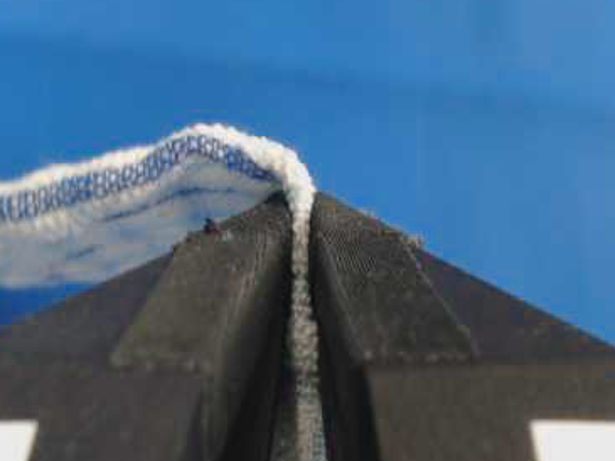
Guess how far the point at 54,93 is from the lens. 315 millimetres
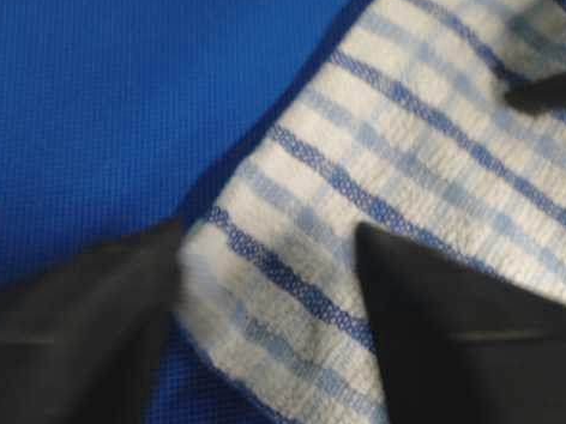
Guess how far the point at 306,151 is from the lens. 170 millimetres
